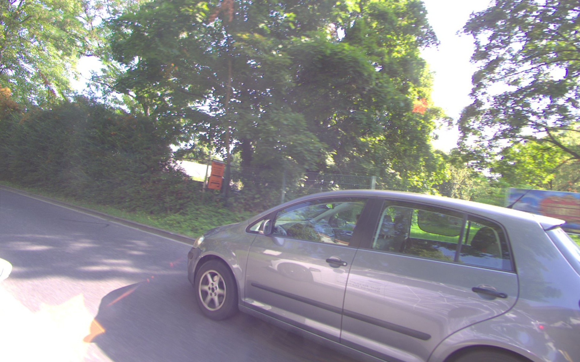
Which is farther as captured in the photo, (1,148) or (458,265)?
(1,148)

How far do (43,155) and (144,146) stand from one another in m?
6.29

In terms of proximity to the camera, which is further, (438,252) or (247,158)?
(247,158)

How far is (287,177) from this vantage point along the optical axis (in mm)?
8886

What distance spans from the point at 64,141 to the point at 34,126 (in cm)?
244

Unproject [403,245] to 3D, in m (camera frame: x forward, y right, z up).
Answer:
(2.33, 0.87, -0.42)

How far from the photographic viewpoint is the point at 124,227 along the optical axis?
830 centimetres

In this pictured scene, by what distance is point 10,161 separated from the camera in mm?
14979

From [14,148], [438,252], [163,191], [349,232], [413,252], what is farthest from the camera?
[14,148]

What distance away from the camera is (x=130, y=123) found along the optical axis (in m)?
10.4

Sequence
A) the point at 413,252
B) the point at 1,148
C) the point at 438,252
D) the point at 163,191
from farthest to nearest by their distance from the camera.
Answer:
the point at 1,148 → the point at 163,191 → the point at 438,252 → the point at 413,252

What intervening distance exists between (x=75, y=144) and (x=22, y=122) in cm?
393

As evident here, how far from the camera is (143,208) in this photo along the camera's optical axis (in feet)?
30.6

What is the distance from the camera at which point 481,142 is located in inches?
647

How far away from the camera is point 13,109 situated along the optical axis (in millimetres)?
15158

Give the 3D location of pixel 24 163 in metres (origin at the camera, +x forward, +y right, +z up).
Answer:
(13.54, -12.14, 1.11)

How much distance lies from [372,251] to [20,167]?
1664 cm

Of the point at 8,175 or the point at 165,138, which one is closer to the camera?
the point at 165,138

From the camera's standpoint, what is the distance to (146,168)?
9741mm

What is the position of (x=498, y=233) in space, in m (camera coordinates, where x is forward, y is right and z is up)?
(2.08, 1.45, -0.30)

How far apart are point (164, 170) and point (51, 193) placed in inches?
223

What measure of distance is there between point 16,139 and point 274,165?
43.9ft

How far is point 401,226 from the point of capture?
2.40 meters
